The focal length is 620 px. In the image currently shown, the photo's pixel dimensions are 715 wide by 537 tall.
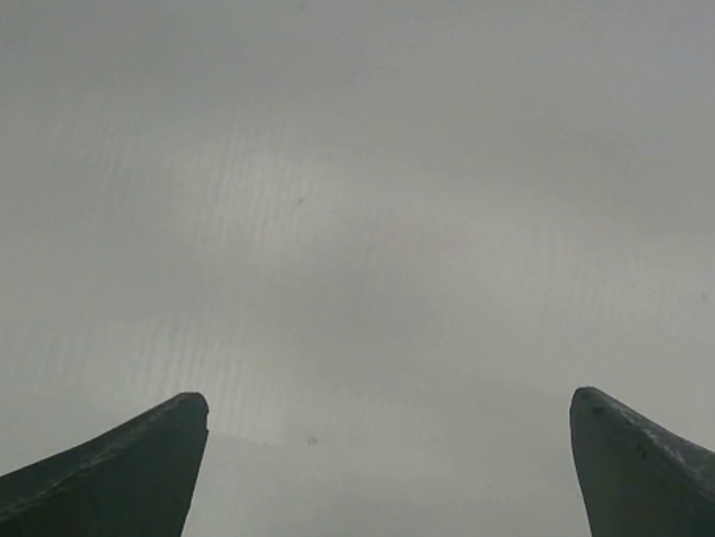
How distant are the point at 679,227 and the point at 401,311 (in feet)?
0.451

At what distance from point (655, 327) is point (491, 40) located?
0.156 metres

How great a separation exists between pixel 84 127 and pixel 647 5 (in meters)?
0.276

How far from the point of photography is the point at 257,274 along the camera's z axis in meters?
0.267

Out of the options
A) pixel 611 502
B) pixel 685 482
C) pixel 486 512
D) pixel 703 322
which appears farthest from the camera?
pixel 703 322

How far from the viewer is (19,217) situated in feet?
0.894

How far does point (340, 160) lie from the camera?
0.919ft

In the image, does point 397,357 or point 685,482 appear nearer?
point 685,482

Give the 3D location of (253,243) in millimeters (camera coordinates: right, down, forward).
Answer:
(-44, -10, 270)

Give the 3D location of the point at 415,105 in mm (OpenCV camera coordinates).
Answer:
(27, -75, 288)

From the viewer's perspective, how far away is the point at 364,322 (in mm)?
262

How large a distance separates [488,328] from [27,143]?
0.700 feet

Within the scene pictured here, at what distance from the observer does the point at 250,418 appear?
0.825 ft

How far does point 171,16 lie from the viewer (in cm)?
29.7

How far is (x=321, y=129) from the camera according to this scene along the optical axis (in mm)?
284

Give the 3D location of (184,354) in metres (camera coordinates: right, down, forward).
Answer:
(-0.070, 0.035, 0.258)

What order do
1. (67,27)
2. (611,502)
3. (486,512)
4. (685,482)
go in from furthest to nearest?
(67,27) > (486,512) > (611,502) > (685,482)

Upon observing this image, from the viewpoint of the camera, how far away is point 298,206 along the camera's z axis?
27.5cm

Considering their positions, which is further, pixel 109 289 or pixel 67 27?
pixel 67 27

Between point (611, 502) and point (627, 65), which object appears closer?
point (611, 502)

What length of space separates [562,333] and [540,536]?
0.280 feet

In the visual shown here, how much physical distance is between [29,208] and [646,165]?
276 millimetres

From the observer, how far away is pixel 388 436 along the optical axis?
25.0 cm
